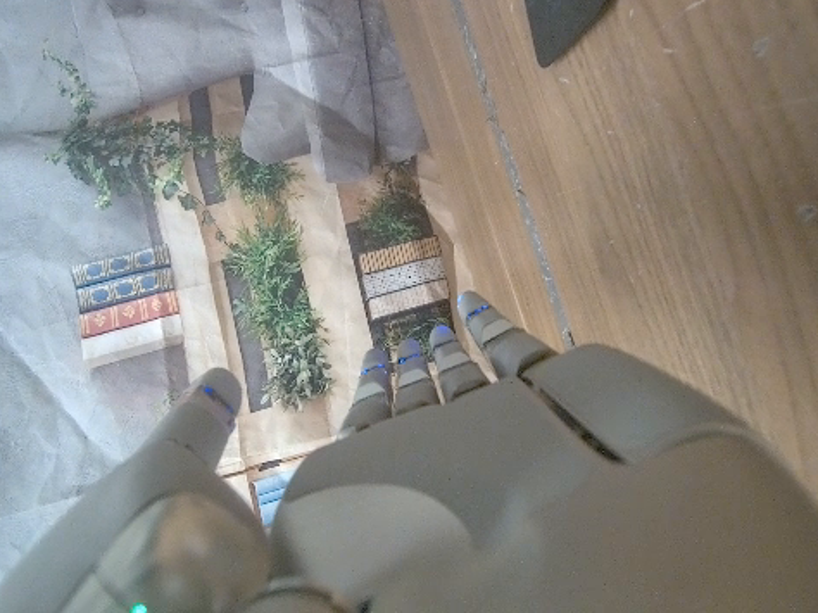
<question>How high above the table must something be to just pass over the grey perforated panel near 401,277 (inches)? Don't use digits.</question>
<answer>six inches</answer>
